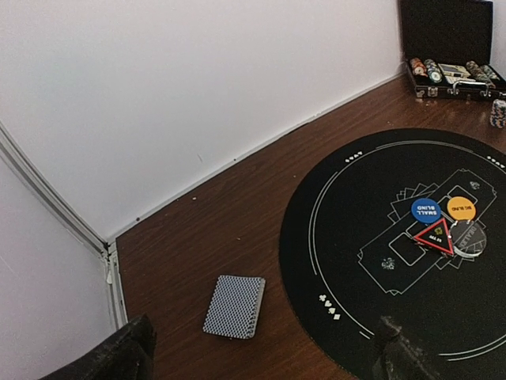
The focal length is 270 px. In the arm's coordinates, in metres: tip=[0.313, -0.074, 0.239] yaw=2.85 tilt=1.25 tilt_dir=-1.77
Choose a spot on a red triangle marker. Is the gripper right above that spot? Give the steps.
Red triangle marker: pixel (435, 237)
Where the gripper would land: below the image
Gap right in the image ≈ 0.186 m
Gap up in the image ≈ 0.162 m
Image right, in the arm's axes = (cos(yaw), sin(yaw)) = (cos(2.85), sin(2.85)) = (-0.958, 0.287)
Image up, in the arm's axes = (-sin(yaw), cos(yaw)) = (-0.287, -0.958)
Move = gap right × image right + gap up × image up = 0.186 × (-0.958, 0.287) + 0.162 × (-0.287, -0.958) = (-0.225, -0.102) m
Goal = tip + move = (0.313, -0.074) + (-0.225, -0.102) = (0.088, -0.176) m
Distance to move = √((-0.225)² + (-0.102)²) = 0.247 m
Lined up (within 0.02 m)? 0.247 ≥ 0.02, so no
